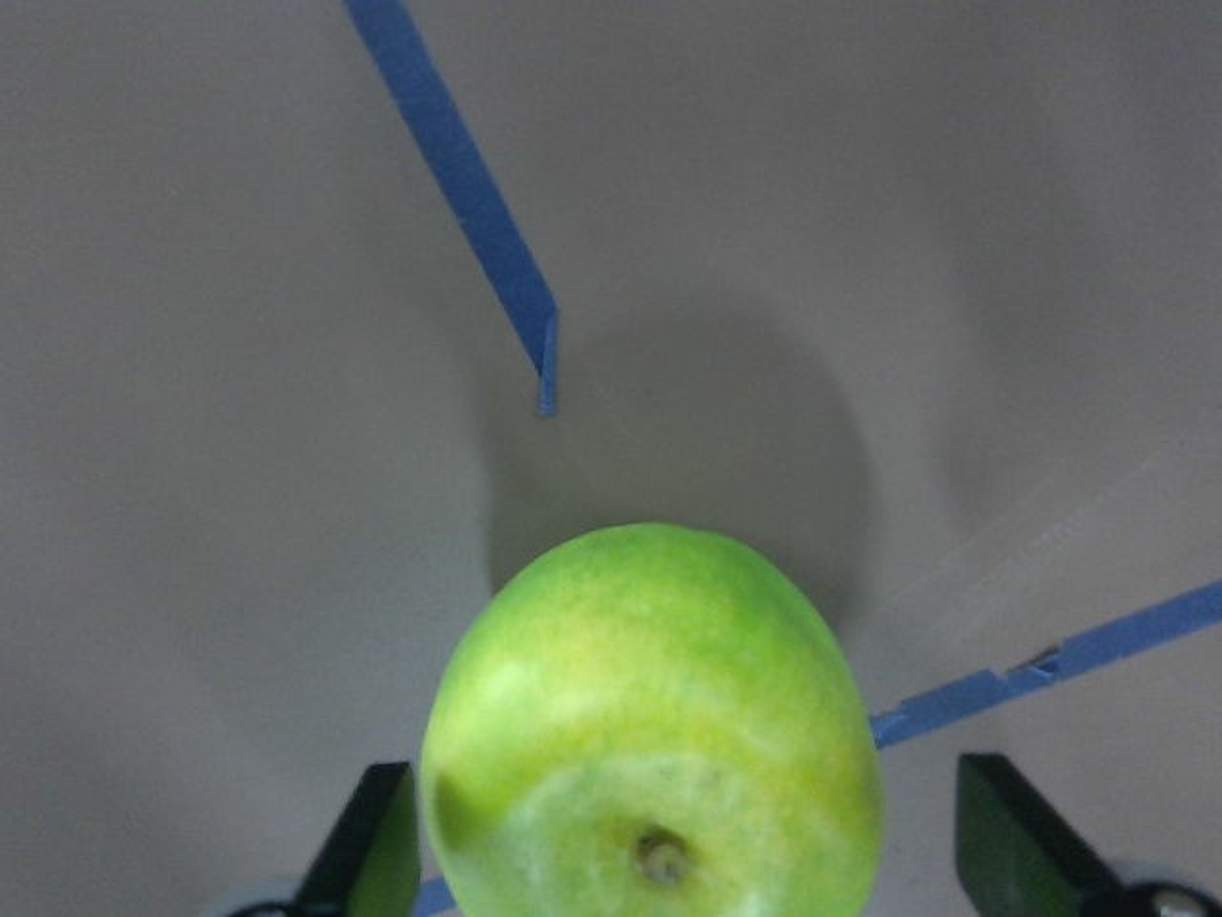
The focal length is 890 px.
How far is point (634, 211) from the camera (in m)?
0.168
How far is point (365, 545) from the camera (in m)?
0.194
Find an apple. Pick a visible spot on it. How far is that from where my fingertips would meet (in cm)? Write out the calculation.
Where the fingertips would meet: pixel (680, 778), depth ≈ 16.0 cm
Apple: pixel (652, 746), depth ≈ 13.2 cm
Forward = object depth − fingertip depth = 13.2 − 16.0 = -2.8 cm
Right of the fingertips ≈ -0.6 cm
Down from the fingertips ≈ -1.5 cm
Straight-line distance = √(forward² + right² + down²) = √((-2.8)² + (-0.6)² + (-1.5)²) = 3.2 cm
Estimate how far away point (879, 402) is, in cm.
17.8
